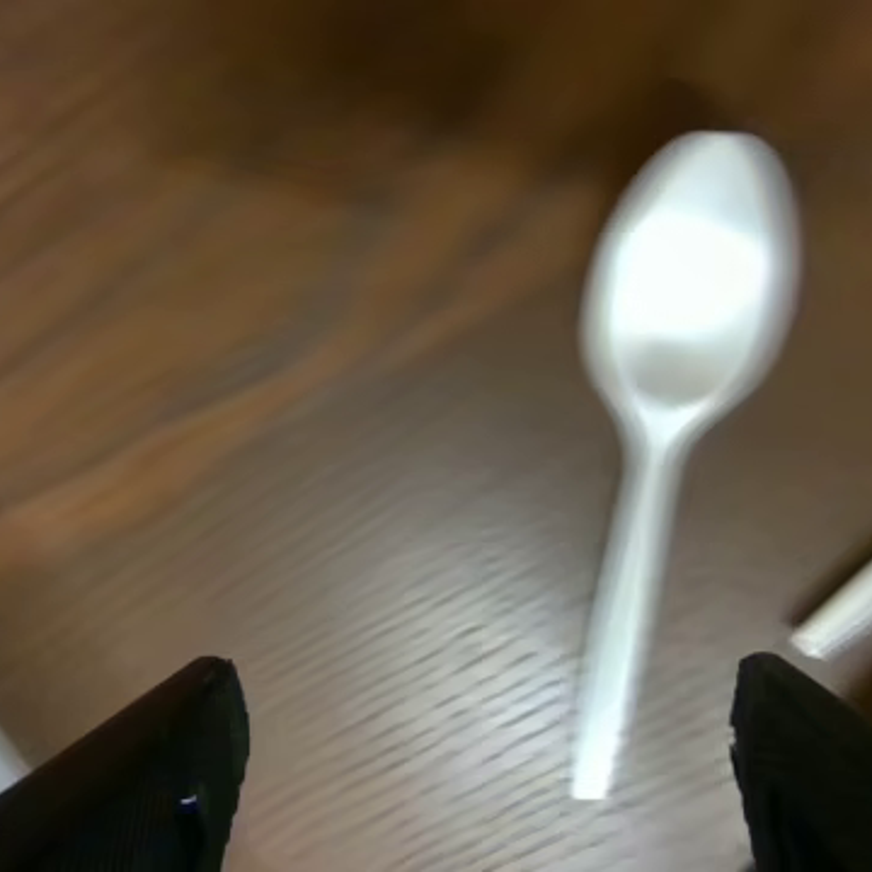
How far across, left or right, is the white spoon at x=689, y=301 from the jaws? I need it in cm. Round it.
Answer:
Close to 5cm right.
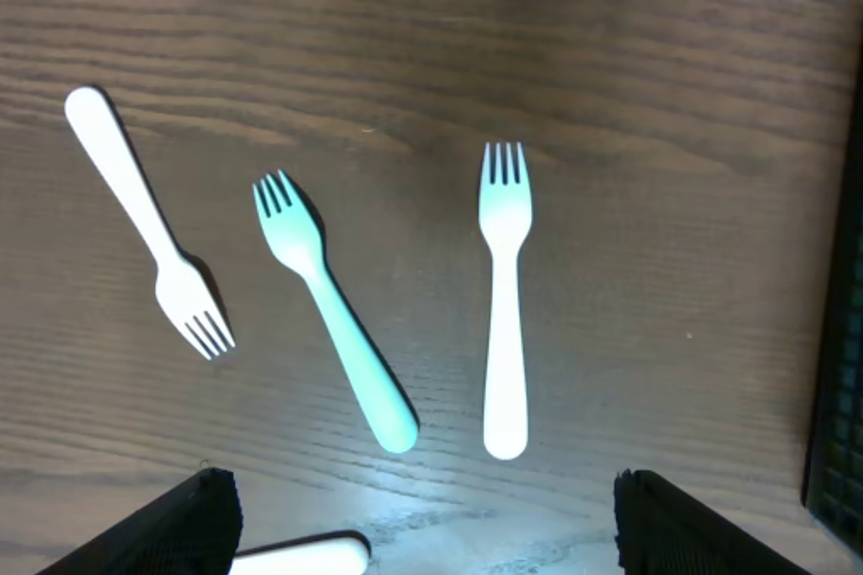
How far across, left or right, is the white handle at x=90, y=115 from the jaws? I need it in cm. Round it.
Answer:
Close to 18cm left.
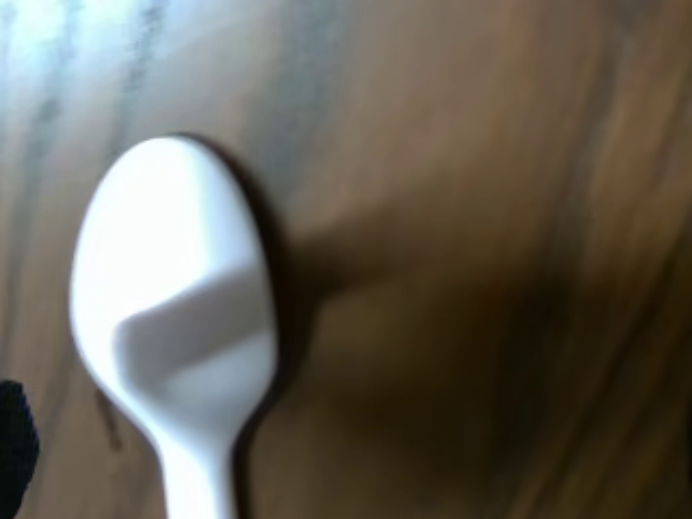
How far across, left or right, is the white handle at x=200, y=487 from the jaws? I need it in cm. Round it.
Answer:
Close to 3cm left.
